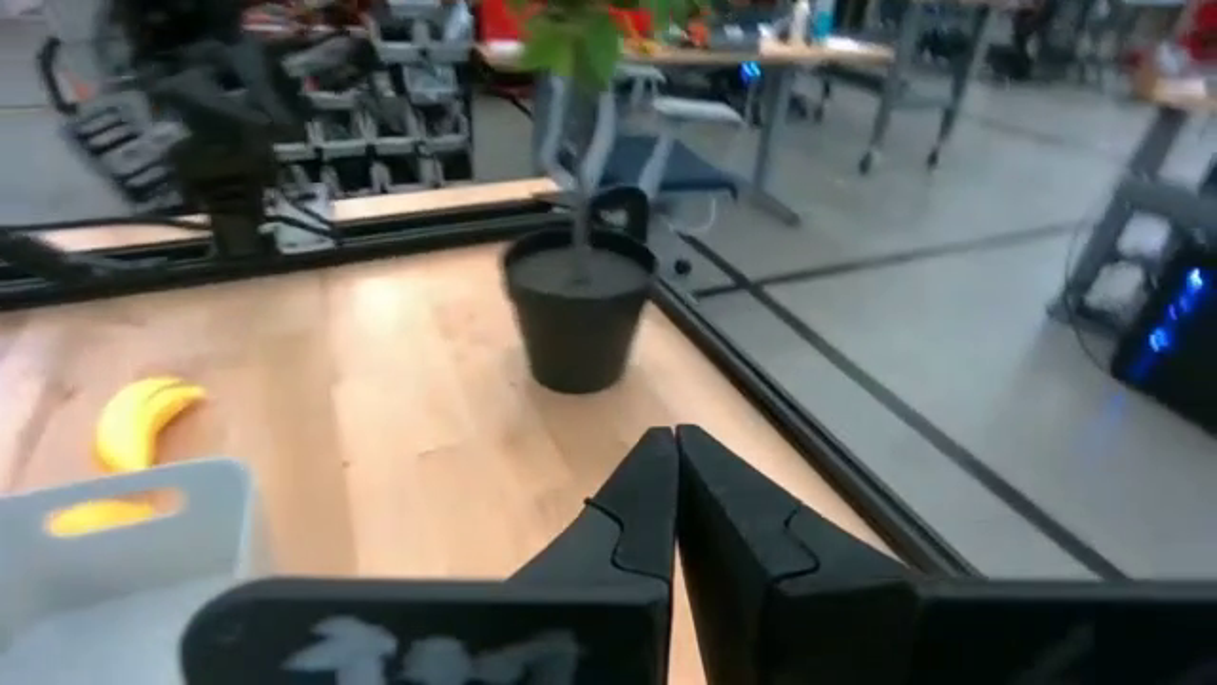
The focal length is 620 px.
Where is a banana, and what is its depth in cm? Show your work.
Location: (145, 406)
Edge pixels: (111, 397), (158, 433)
Span in the image = √((158 − 111)² + (433 − 397)²) = 59 px
Actual span ≈ 4.2 cm
Depth = focal length × actual span / span in the image = 620 × 4.2 / 59 = 44.1 cm
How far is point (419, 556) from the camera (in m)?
0.368
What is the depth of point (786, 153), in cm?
374.1
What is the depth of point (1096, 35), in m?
4.487
